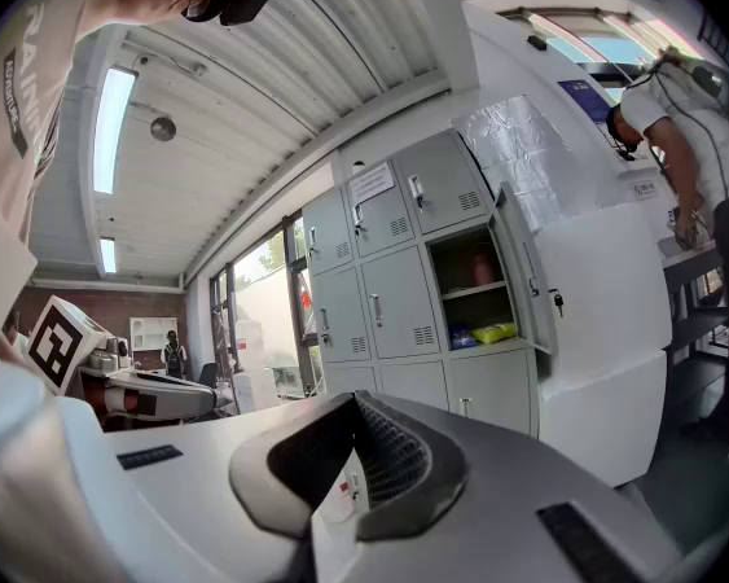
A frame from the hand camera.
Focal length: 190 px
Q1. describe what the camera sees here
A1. A wide fisheye view past a dark gripper shows grey metal lockers with one door open, a person bending over at the right, and a white cube with a black marker on the left.

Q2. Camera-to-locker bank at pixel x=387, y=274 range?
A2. It's roughly 80.5 centimeters from the lens.

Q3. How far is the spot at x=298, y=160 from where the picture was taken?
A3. I'd estimate 165.7 centimeters.

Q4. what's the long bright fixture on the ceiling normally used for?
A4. It's used to light up the room.

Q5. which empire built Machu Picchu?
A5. The Inca Empire

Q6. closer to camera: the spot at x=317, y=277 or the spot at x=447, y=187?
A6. The spot at x=447, y=187 sits closer.

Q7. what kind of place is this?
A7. An indoor workshop or lab-type room

